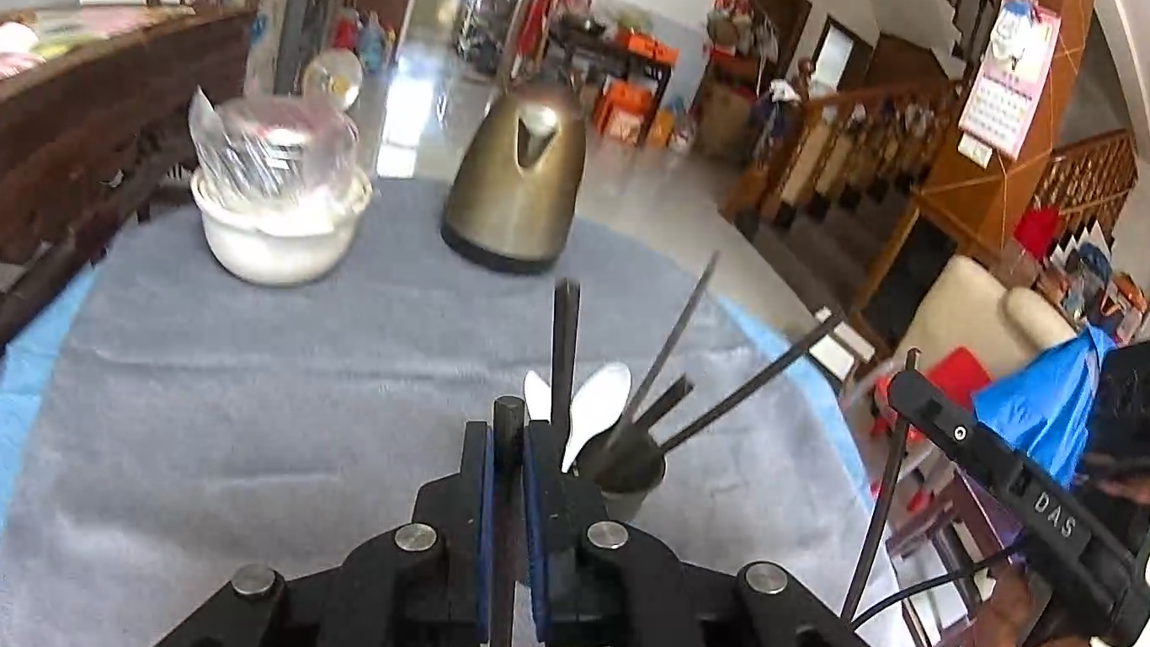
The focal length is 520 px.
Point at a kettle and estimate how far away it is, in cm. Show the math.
Pixel: (516, 186)
Opposite edges: (492, 267), (548, 84)
Apparent size = √((548 - 492)² + (267 - 84)²) = 191 px
True size ≈ 22.7 cm
Depth = focal length · true size / apparent size = 520 · 22.7 / 191 = 61.8 cm
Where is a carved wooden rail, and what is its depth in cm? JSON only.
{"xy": [853, 144], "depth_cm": 277.3}
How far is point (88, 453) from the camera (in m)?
0.26
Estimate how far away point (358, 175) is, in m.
0.44
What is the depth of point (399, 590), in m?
0.07
